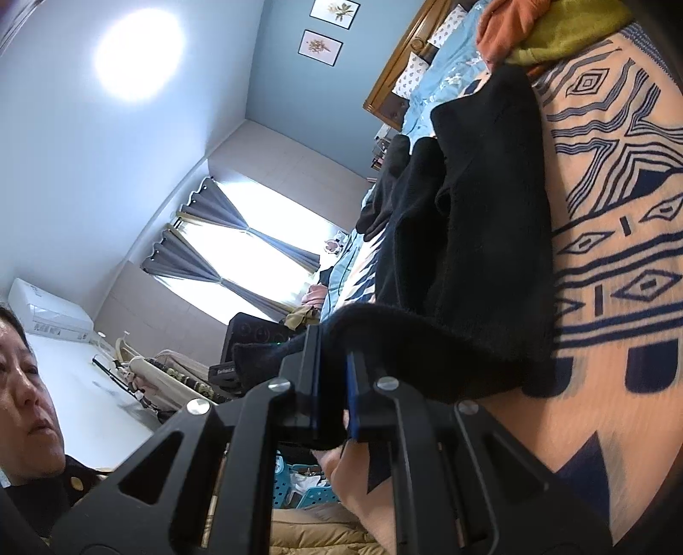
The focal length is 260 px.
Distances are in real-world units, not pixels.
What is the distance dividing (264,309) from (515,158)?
2640mm

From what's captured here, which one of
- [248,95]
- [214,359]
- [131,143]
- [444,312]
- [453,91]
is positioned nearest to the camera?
[444,312]

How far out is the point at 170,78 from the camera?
4.312 ft

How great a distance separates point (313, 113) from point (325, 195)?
3.176ft

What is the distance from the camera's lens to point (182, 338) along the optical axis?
6.427ft

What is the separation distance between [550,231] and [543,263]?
0.075ft

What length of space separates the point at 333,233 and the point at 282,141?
1.334m

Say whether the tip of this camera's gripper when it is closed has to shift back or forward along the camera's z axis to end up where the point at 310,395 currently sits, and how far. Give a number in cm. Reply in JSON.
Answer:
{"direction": "back", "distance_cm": 5.0}

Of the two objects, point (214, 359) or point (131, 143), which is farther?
point (214, 359)

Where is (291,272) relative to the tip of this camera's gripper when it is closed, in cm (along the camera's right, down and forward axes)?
(-43.5, -0.2, 268.5)

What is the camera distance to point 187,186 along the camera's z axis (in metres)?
2.508

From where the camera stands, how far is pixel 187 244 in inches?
99.18

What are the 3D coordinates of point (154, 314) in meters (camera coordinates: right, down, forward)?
(-1.585, 0.404, 1.934)

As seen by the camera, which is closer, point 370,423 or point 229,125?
point 370,423

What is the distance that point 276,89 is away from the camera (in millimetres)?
2365

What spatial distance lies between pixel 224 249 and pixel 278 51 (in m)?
2.209

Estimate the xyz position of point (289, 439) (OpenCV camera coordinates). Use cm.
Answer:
(-1.3, 5.3, 6.8)

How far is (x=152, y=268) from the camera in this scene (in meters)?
2.317

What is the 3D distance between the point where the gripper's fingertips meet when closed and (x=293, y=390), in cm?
5.1

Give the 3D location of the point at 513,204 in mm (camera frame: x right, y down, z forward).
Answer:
(127, -45, 146)

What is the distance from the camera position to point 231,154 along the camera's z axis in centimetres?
272.4

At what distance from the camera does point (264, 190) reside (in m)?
2.743

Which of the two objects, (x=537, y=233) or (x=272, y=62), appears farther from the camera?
(x=272, y=62)

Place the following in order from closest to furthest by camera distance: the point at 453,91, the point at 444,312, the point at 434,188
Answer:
1. the point at 444,312
2. the point at 434,188
3. the point at 453,91

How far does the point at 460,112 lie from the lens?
21.5 centimetres

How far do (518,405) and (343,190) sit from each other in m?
3.052

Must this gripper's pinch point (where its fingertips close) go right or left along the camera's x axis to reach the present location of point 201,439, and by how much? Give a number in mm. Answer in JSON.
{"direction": "left", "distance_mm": 36}
